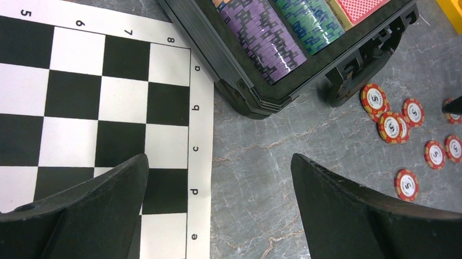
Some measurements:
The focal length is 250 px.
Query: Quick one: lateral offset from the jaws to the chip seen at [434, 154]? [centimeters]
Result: Right 29.0 cm
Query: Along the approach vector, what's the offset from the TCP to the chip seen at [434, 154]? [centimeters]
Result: 10.3 cm
